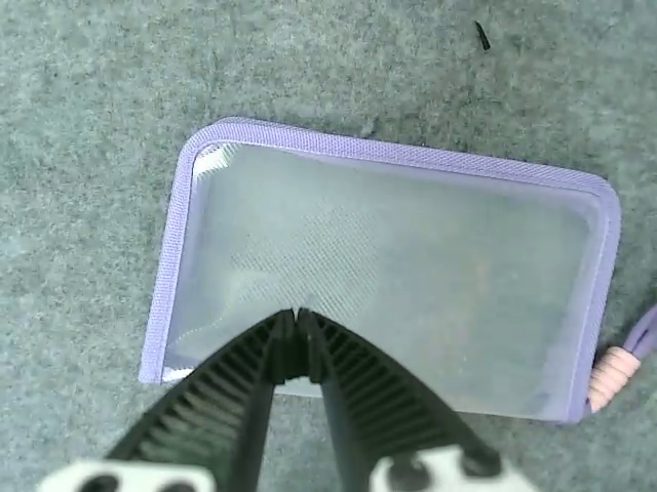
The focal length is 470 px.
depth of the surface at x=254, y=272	8.3 inches
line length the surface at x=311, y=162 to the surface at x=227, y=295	2.8 inches
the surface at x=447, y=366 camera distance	8.9 inches
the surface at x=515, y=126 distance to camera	7.9 inches
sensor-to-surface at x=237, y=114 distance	7.8 inches
